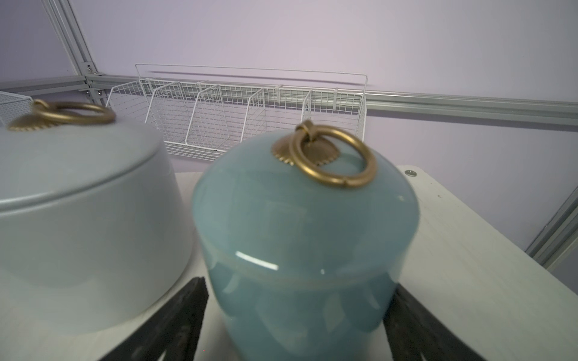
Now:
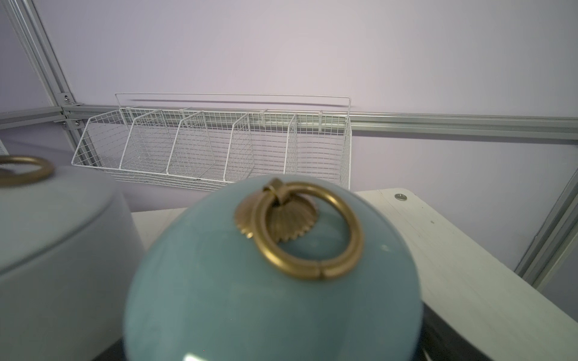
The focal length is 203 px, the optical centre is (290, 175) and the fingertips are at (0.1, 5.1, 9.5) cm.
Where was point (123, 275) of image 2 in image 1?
[167, 214]
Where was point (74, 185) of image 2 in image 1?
[131, 131]
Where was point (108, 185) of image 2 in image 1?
[156, 135]
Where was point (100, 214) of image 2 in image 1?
[154, 156]
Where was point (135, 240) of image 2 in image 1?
[174, 188]
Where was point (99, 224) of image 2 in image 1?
[153, 163]
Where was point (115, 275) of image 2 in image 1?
[161, 213]
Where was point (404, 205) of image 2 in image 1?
[413, 180]
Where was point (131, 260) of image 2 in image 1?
[171, 205]
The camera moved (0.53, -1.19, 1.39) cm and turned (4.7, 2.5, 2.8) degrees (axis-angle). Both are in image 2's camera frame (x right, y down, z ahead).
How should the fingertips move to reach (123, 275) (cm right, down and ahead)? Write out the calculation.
Same point in image 1: (167, 214)
Lens distortion: small, but non-square pixels can throw off triangulation
Depth by eye ≈ 8.7 cm
Right of the camera ≈ -7.1 cm
Down from the camera ≈ 4.0 cm
From the fingertips = (right, down, depth) - fingertips = (-7.1, 4.0, 8.7) - (0.1, 5.1, 9.5) = (-7.2, -1.1, -0.8) cm
Between the fingers? no
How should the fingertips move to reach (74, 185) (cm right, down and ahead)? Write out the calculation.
Same point in image 1: (131, 131)
Lens distortion: small
Without the rotation = (131, 131) rotated by (-4.7, -2.5, -2.8) degrees = (117, 155)
Shift in x = 117 - 74 = 43 px
Pixels from centre = 117 - 290 = -173 px
Depth = (focal length · move right - pixels from centre · move ahead) / shift = (203 · 0.53 - (-173) · 1.39) / 43 = (107.59 - (-240.47)) / 43 = 348.06 / 43 = 8.1 cm
Right of the camera = (x - centre x) · depth / focal length = (74 - 290) · 8.1 / 203 = -8.6 cm
Down from the camera = (y - centre y) · depth / focal length = (185 - 175) · 8.1 / 203 = 0.4 cm
From the fingertips = (right, down, depth) - fingertips = (-8.6, 0.4, 8.1) - (0.1, 5.1, 9.5) = (-8.7, -4.7, -1.4) cm
Between the fingers? no
